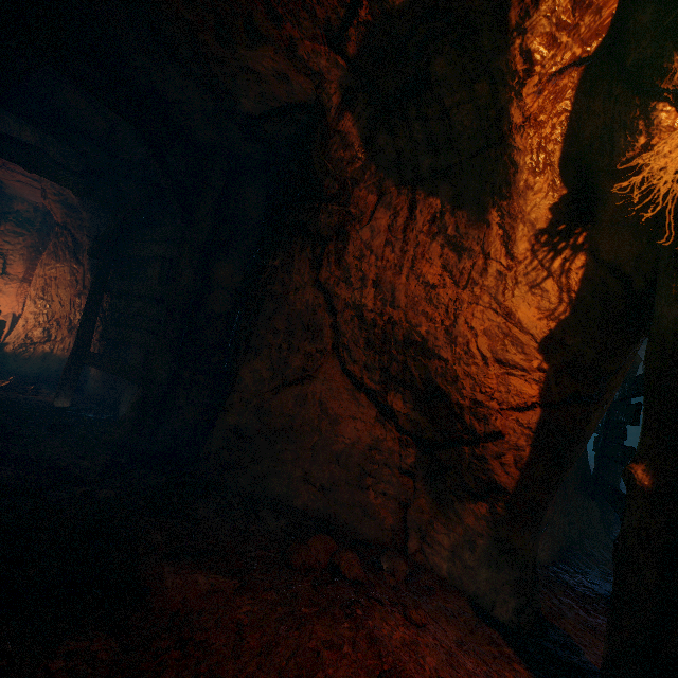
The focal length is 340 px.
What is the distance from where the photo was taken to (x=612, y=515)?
5223 millimetres

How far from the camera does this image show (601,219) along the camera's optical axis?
8.80 feet

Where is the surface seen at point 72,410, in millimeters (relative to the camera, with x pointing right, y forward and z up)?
(-4593, 5844, -1233)

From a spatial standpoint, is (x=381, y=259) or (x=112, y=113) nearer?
(x=381, y=259)

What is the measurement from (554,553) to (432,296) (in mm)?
3553

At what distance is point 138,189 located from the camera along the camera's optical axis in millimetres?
5961

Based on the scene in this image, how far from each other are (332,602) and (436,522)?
149 cm

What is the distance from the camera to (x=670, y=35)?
2098mm

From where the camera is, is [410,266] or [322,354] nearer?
[410,266]

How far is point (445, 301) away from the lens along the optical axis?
10.6ft

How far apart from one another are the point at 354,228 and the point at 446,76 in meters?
1.58

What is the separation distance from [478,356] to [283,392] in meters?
2.23

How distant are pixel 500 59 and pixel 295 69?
6.52 feet

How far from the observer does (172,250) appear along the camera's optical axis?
5.37 metres

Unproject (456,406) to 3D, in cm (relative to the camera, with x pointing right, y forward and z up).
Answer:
(106, 306, -61)

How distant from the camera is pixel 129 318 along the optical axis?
563cm

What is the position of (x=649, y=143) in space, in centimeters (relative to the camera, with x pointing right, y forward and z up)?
(213, 232, 134)

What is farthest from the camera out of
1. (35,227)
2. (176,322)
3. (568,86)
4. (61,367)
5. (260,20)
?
(35,227)

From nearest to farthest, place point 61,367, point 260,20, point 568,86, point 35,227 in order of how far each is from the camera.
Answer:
1. point 568,86
2. point 260,20
3. point 61,367
4. point 35,227

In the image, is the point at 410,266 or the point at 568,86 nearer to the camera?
the point at 568,86

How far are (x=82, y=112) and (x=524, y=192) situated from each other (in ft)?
20.0

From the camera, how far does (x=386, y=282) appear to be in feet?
11.9

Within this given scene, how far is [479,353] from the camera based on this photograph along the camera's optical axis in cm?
296
